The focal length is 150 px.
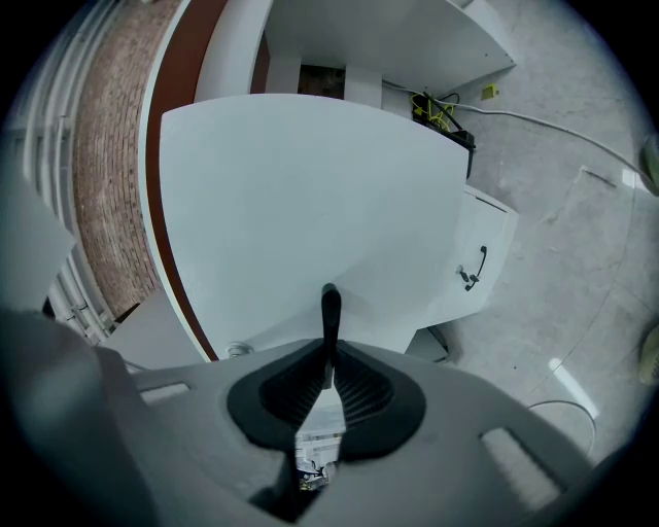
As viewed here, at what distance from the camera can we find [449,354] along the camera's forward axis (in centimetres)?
48.9

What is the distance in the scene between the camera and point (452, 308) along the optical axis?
34.4 centimetres

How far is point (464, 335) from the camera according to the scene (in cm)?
45.4

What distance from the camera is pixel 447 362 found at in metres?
0.457
